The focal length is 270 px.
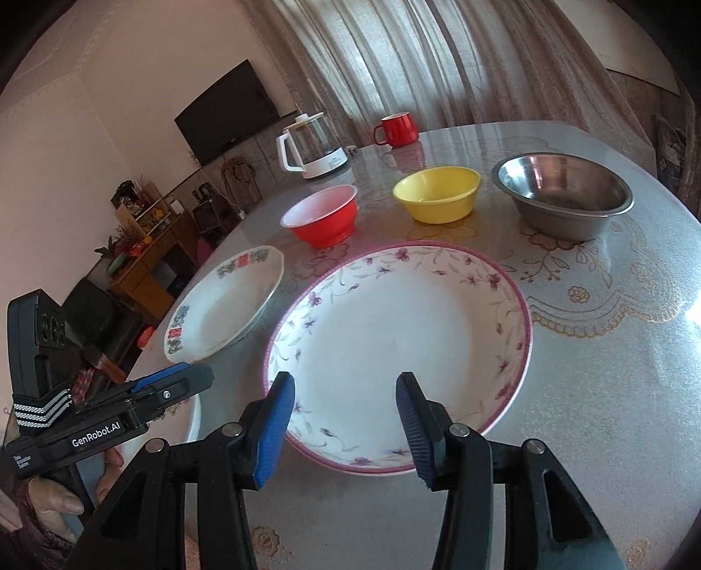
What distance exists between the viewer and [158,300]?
226.7cm

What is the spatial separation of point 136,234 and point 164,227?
0.36 metres

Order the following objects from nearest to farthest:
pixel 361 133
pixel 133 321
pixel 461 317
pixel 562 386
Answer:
pixel 562 386 < pixel 461 317 < pixel 361 133 < pixel 133 321

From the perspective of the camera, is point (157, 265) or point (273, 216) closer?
point (273, 216)

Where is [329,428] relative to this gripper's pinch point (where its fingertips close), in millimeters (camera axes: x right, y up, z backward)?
(-11, -48, -45)

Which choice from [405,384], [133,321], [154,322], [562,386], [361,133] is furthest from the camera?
[154,322]

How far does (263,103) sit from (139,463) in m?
2.27

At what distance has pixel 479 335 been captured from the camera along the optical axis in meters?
0.17

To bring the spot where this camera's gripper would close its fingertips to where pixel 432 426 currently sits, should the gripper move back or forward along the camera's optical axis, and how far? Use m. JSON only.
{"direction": "back", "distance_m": 0.051}

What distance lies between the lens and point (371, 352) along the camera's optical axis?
207 mm

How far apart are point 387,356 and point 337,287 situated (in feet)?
0.30

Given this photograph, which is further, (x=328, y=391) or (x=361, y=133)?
(x=361, y=133)

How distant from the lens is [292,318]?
0.24 metres

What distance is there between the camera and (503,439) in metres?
0.13

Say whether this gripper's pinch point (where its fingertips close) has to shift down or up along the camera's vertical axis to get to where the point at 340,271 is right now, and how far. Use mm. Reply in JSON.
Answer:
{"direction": "up", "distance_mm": 71}

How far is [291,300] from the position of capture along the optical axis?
1.009ft

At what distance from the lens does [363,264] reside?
0.27 m

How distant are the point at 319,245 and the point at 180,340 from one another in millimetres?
226

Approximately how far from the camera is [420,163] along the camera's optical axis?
47.5 centimetres

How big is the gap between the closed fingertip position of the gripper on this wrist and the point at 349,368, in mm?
76

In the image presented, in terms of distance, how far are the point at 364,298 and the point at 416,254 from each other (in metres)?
0.06

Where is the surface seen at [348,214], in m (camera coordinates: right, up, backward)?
(0.004, 0.116, -0.329)

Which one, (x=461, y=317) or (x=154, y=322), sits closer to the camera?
(x=461, y=317)

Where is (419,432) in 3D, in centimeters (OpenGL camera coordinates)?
(2.5, -4.1, -7.9)

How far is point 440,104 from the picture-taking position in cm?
128.9

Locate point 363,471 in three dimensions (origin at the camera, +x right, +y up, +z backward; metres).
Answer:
(0.010, -0.085, -0.120)

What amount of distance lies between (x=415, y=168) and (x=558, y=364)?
447 millimetres
